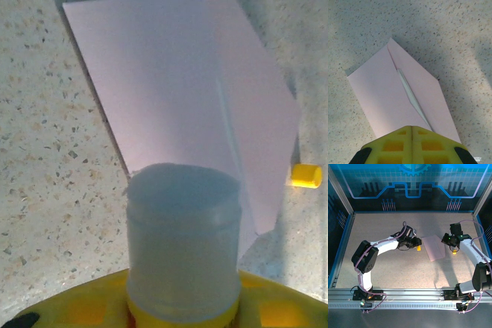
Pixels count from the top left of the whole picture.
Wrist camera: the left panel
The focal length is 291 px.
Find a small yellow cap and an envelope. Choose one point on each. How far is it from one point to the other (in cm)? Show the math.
Small yellow cap: pixel (305, 176), depth ≈ 32.1 cm
Envelope: pixel (178, 98), depth ≈ 19.6 cm
Offset across the image ≈ 15.0 cm
Depth offset = 32.1 − 19.6 = 12.5 cm
Straight-line distance = √(offset across the image² + depth offset²) = √(15.0² + 12.5²) = 19.5 cm
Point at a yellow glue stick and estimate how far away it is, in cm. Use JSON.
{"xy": [183, 238], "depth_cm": 4.9}
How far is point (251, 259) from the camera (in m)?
0.284
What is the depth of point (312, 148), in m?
0.363
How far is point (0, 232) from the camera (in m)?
0.129
